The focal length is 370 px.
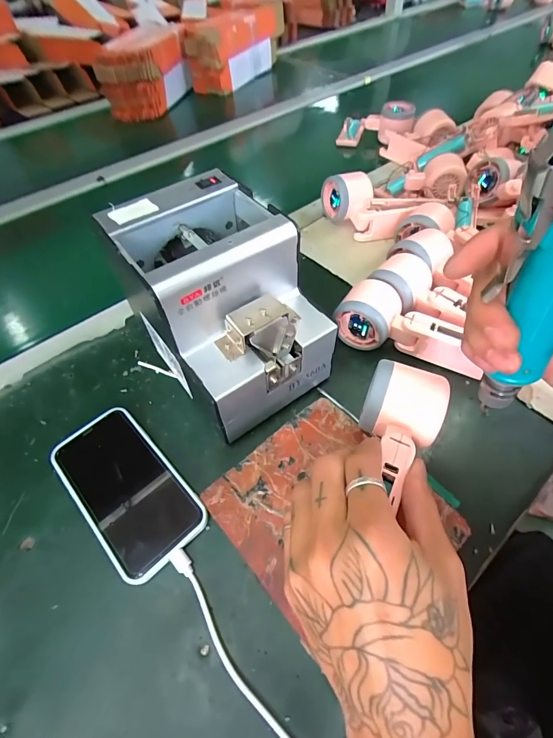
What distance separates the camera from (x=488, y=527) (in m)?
0.29

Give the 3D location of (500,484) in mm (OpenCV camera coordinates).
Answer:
(187, 96, 308)

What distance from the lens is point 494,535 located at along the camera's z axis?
11.09 inches

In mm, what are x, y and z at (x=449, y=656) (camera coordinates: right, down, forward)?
(76, 126, 162)

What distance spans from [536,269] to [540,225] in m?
0.02

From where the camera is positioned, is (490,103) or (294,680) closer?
(294,680)

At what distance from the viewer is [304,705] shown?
231 mm

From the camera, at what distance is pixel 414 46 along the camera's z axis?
1447 mm

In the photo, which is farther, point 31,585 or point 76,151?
point 76,151

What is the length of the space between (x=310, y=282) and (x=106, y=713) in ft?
1.36

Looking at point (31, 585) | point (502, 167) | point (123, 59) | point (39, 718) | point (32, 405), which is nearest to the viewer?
point (39, 718)

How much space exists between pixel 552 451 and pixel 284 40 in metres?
1.23

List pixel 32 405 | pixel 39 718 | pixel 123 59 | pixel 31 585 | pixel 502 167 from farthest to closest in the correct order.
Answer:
pixel 123 59 → pixel 502 167 → pixel 32 405 → pixel 31 585 → pixel 39 718

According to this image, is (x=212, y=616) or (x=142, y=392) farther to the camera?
(x=142, y=392)

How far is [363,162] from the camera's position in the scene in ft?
2.34

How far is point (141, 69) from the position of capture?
711 mm

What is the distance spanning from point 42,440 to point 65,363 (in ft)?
0.28

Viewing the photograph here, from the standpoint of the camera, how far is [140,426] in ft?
1.12

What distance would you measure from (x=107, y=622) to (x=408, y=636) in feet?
0.69

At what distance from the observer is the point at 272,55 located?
3.012 ft

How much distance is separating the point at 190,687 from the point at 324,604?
5.38 inches

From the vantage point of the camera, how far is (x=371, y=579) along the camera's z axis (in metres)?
0.17

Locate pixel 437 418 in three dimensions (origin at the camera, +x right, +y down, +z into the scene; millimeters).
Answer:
(113, 35, 258)
